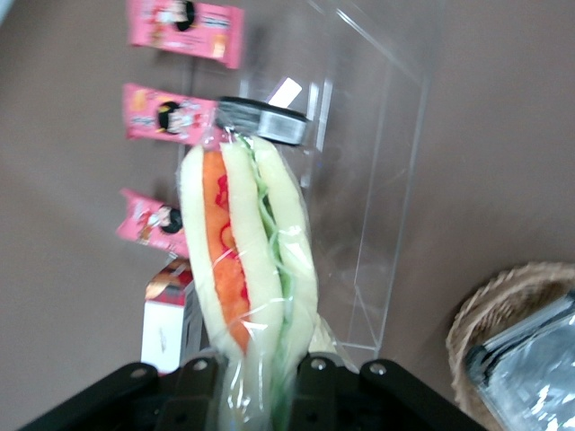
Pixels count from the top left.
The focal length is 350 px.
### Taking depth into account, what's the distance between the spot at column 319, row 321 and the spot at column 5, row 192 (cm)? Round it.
51 cm

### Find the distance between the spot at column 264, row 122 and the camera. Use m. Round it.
0.27 m

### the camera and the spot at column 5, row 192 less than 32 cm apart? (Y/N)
N

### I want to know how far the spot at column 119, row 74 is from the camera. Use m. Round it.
0.41 m

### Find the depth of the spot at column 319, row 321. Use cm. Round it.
14 cm

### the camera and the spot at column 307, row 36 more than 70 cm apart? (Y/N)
N

